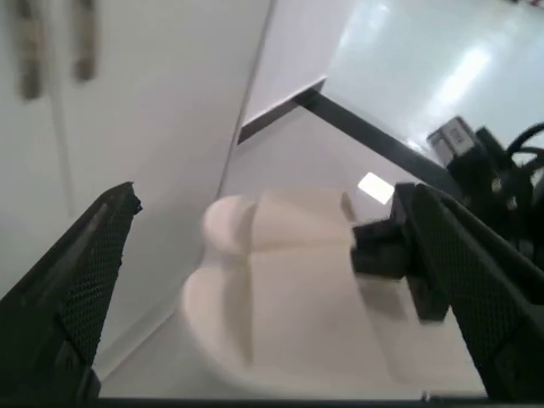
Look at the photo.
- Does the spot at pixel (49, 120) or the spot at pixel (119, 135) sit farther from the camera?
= spot at pixel (119, 135)
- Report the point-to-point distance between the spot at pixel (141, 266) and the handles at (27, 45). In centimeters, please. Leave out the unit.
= 34.8
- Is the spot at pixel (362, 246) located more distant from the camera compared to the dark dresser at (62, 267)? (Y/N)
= dark dresser not visible
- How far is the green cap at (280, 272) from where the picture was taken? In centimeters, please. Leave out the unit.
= not visible
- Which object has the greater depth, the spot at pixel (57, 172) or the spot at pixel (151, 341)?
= spot at pixel (151, 341)
